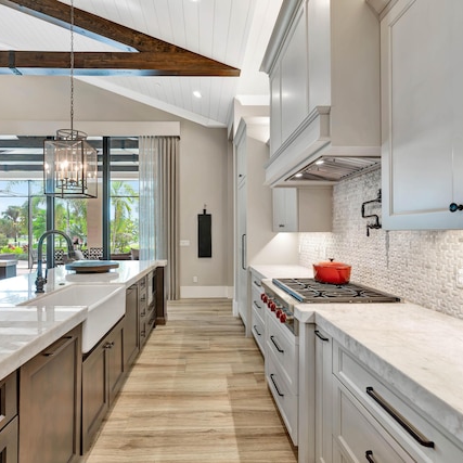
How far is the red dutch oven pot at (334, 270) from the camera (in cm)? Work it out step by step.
Opposite edges: (312, 267), (351, 272)
True span ≈ 26.5 cm
Span in pixels = √((351 - 312)² + (272 - 267)²) = 39 px
Focal length ≈ 340 px
Distance from the camera = focal length × true span / span in pixels = 340 × 26.5 / 39 = 231.0 cm
